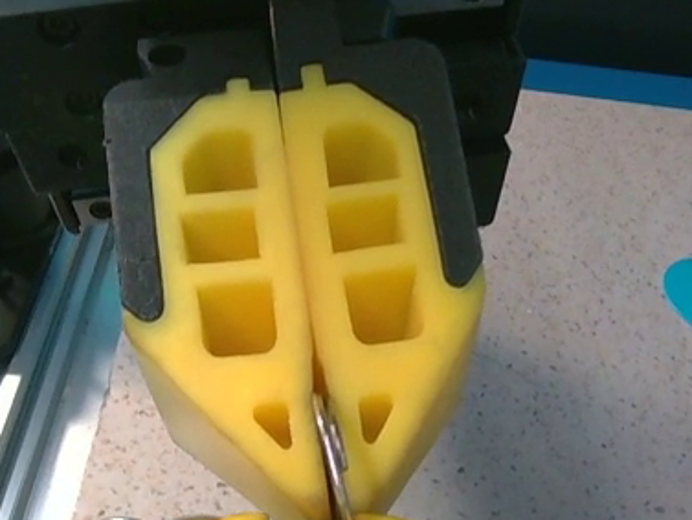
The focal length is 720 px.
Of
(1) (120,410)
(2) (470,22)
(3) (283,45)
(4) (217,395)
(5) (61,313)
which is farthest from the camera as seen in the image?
(5) (61,313)

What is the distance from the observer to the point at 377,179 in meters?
0.113

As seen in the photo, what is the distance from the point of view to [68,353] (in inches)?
15.61

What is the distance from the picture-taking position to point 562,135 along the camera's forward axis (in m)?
0.614

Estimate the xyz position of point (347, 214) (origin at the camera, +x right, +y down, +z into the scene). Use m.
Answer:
(0.000, -0.007, 0.104)

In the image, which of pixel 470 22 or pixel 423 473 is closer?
pixel 470 22

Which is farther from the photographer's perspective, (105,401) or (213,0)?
(105,401)

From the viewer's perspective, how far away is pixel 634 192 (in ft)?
1.877

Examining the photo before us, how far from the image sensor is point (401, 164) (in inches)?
4.18

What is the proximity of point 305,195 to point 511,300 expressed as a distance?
0.385 metres

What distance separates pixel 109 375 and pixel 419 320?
32.5 centimetres

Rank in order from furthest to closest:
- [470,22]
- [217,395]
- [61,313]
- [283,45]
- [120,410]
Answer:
1. [61,313]
2. [120,410]
3. [470,22]
4. [283,45]
5. [217,395]

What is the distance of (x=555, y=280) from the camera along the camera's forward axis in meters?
0.490

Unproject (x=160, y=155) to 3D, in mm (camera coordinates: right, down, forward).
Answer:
(-27, -15, 105)

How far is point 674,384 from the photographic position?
0.441 meters

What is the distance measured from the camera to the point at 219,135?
107 mm

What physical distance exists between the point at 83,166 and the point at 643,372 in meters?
0.392

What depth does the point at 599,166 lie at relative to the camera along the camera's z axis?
23.30 inches

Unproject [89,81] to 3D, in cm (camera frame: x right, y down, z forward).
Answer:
(-4.6, -3.2, 12.5)

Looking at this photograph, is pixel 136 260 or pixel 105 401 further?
pixel 105 401

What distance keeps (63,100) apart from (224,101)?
37 mm

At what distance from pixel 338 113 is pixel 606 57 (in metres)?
0.687

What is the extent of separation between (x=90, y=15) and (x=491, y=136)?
0.083 metres
